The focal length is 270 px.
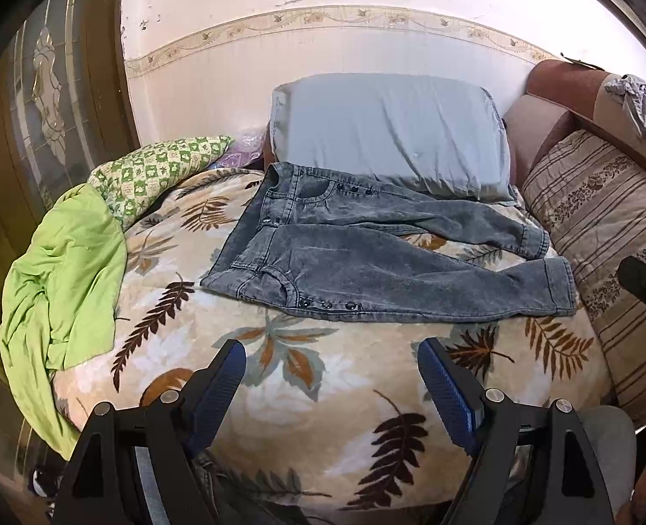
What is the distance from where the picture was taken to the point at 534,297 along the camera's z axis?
356 mm

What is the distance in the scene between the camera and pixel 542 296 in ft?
1.163

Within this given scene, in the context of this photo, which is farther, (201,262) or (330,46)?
(330,46)

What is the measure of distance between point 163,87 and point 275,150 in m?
0.780

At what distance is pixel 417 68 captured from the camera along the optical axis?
2.506 feet

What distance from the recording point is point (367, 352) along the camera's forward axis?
33.4cm

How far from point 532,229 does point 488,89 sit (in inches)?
29.28

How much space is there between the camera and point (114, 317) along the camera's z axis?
0.379 m

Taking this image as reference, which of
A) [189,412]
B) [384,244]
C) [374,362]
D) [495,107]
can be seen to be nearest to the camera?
[189,412]

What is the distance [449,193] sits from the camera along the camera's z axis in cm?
60.9

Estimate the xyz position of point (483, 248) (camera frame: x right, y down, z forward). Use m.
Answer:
(0.340, -0.031, 0.493)

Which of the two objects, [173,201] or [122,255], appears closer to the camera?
[122,255]

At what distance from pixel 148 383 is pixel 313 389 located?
23.9 centimetres

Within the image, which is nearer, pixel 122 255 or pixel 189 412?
pixel 189 412

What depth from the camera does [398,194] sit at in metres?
0.606

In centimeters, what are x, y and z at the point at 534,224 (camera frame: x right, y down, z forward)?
(55.8, -10.4, 54.1)

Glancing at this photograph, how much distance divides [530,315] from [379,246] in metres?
0.302

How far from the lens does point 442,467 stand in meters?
0.208

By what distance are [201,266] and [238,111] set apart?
78.7 cm

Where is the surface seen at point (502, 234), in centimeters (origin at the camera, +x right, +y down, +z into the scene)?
(38.7, -6.2, 48.0)

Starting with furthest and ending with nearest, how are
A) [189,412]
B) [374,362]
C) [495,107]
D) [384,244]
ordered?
[495,107] → [384,244] → [374,362] → [189,412]

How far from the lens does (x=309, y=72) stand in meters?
0.824

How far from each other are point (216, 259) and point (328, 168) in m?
0.334
